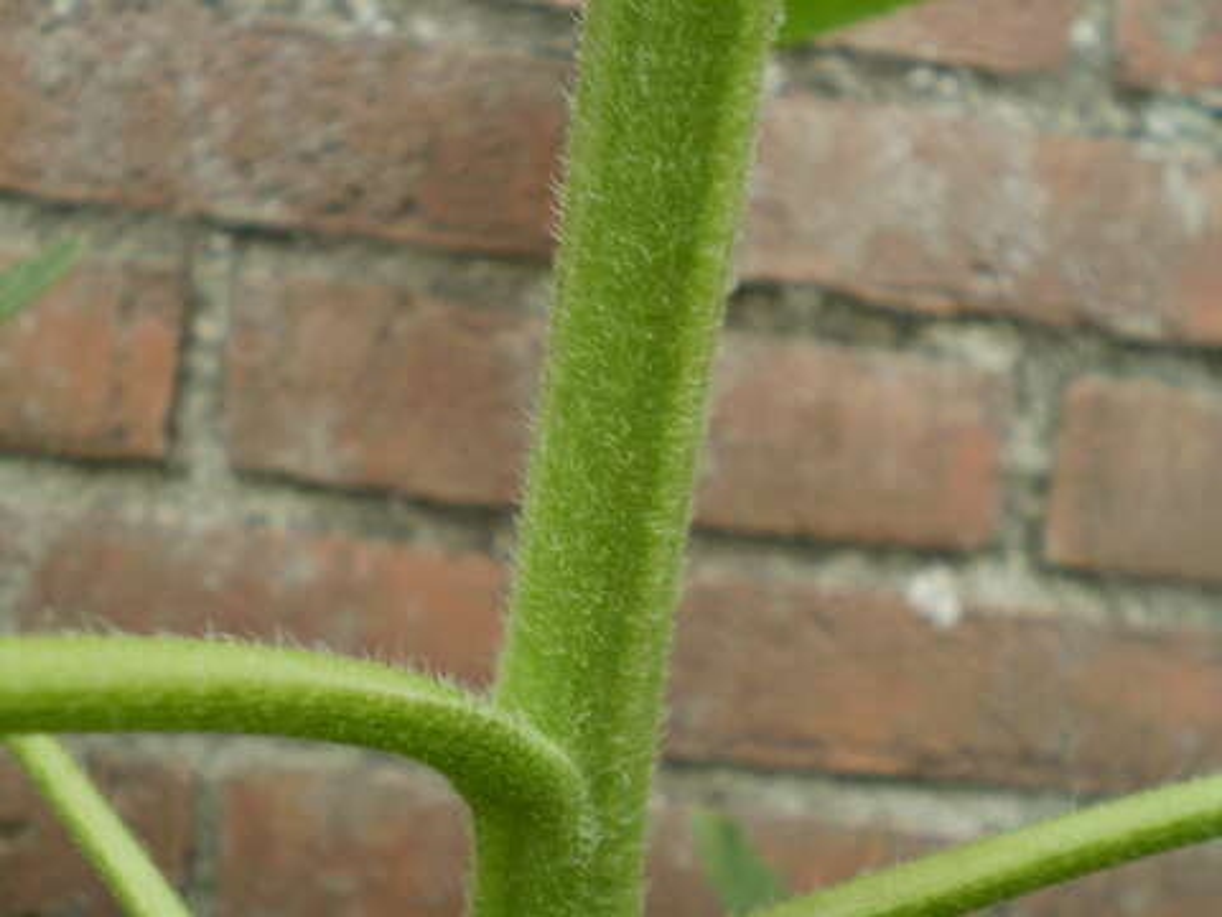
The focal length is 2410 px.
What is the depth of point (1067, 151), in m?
0.652
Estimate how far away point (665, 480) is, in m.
0.377
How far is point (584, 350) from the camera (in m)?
0.372
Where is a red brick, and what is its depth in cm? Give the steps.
Location: (479, 383)
Opposite edges: (235, 368), (991, 467)
Apparent span = √((991 − 235)² + (467 − 368)²) = 762 px
Real span ≈ 20.5 cm
Distance from the camera = focal length × real span ÷ apparent span = 2410 × 20.5 ÷ 762 = 64.8 cm
